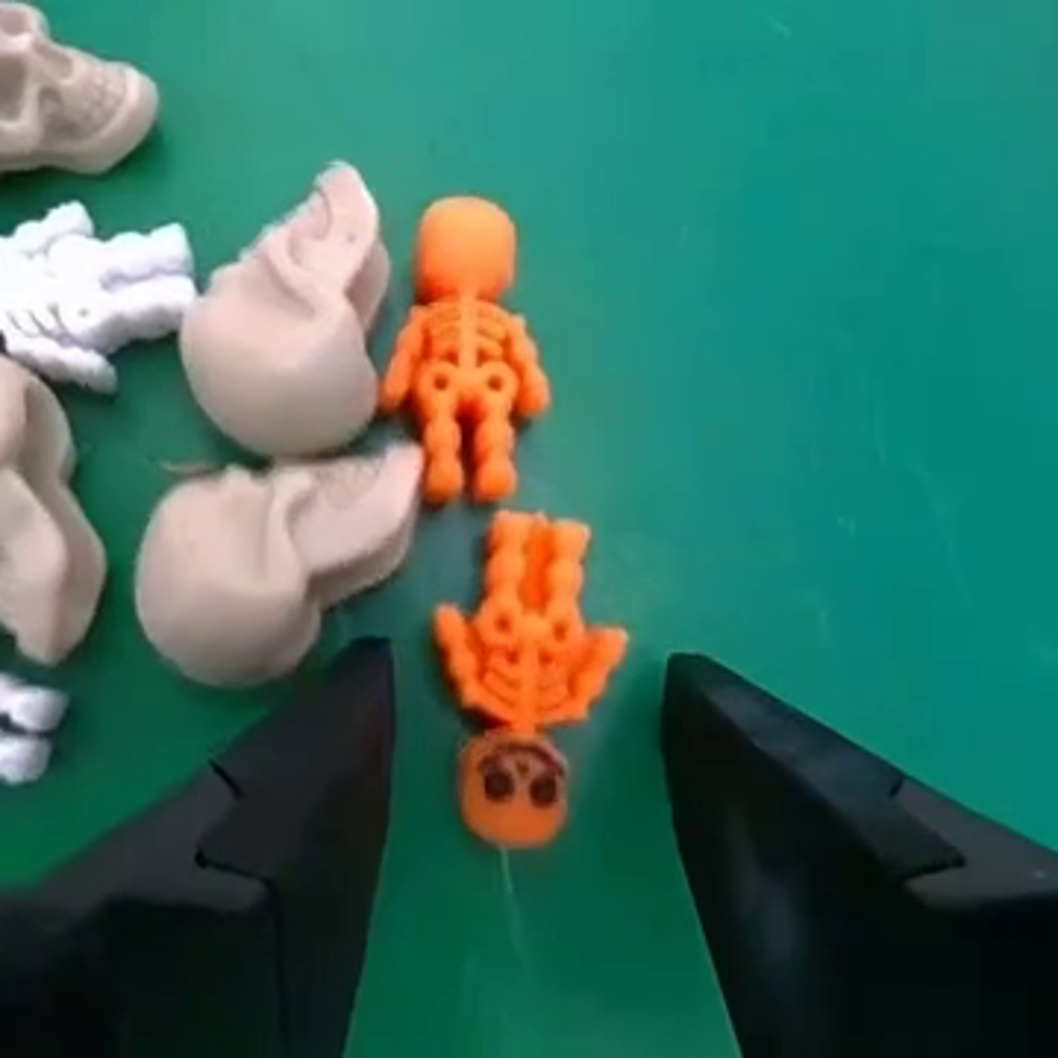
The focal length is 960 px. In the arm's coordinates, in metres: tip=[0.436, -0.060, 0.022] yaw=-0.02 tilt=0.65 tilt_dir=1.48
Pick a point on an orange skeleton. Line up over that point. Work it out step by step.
Orange skeleton: pixel (533, 603)
Where the gripper would land: (516, 692)
Error right in the picture: about 0.000 m
Error up in the picture: about 0.008 m
Picture right, in the arm's axes = (cos(yaw), sin(yaw)) = (cos(-0.02), sin(-0.02)) = (1.000, -0.020)
Picture up, in the arm's axes = (-sin(yaw), cos(yaw)) = (0.020, 1.000)
Move = error right * picture right + error up * picture up = 0.000 * (1.000, -0.020) + 0.008 * (0.020, 1.000) = (0.000, 0.008) m
Target = tip + move = (0.436, -0.060) + (0.000, 0.008) = (0.436, -0.052) m
Distance to move = sqrt(0.000^2 + 0.008^2) = 0.008 m
Lined up to begin with (within 0.02 m)? 0.008 < 0.02, so yes
